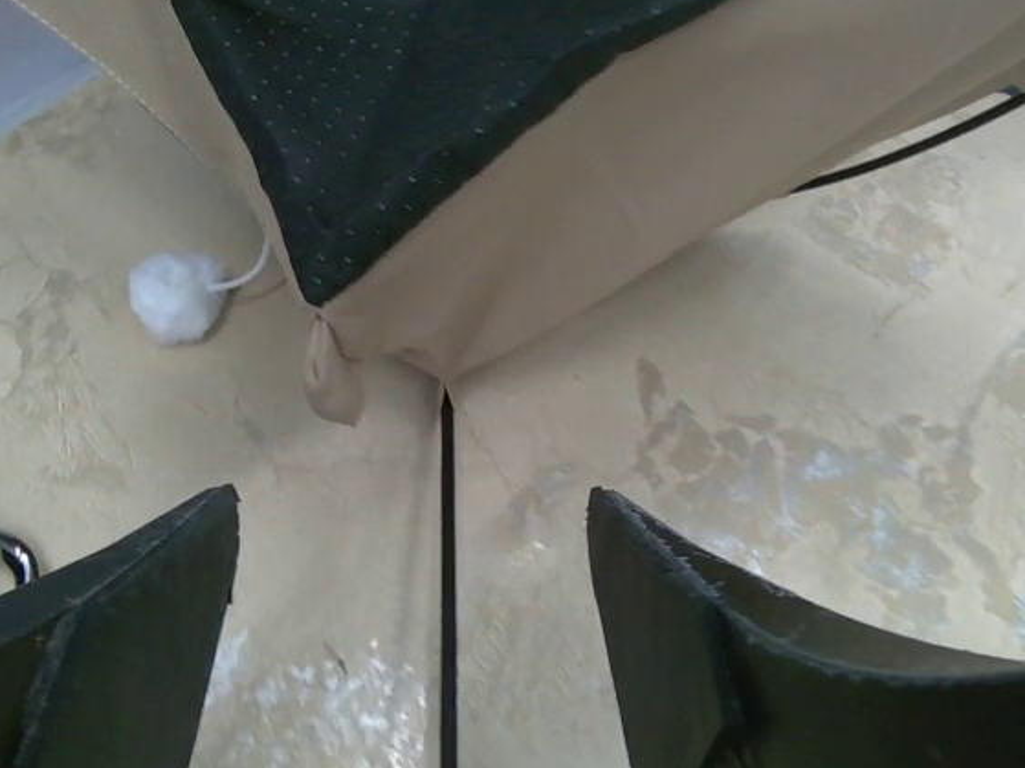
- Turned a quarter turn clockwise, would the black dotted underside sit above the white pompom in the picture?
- No
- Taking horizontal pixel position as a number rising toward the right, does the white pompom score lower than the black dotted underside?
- Yes
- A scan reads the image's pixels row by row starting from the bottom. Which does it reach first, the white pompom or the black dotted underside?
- The white pompom
